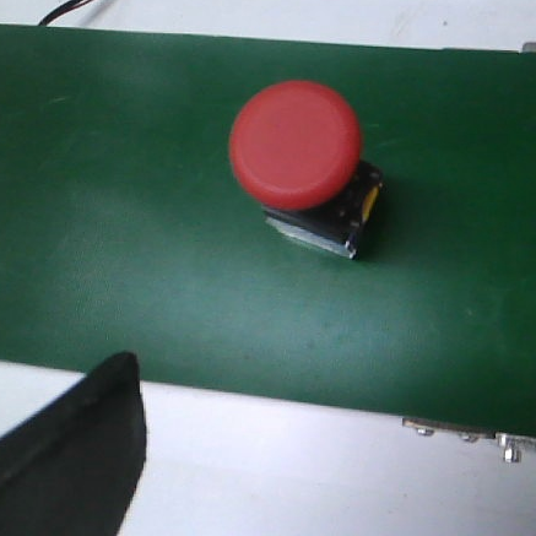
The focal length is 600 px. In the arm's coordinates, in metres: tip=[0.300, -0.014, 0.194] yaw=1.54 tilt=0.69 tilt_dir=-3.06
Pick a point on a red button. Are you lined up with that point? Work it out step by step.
Red button: at (294, 134)
Going straight down, the gripper lands at: (380, 412)
Offset right in the picture ≈ -0.016 m
Offset up in the picture ≈ 0.073 m
Picture right, in the arm's axes = (cos(yaw), sin(yaw)) = (cos(1.54), sin(1.54)) = (0.031, 1.000)
Picture up, in the arm's axes = (-sin(yaw), cos(yaw)) = (-1.000, 0.031)
Move = offset right × picture right + offset up × picture up = -0.016 × (0.031, 1.000) + 0.073 × (-1.000, 0.031) = (-0.073, -0.014) m
Goal = tip + move = (0.300, -0.014) + (-0.073, -0.014) = (0.227, -0.028) m
Length of the move = √((-0.073)² + (-0.014)²) = 0.074 m
Lined up (within 0.02 m)? 0.074 ≥ 0.02, so no
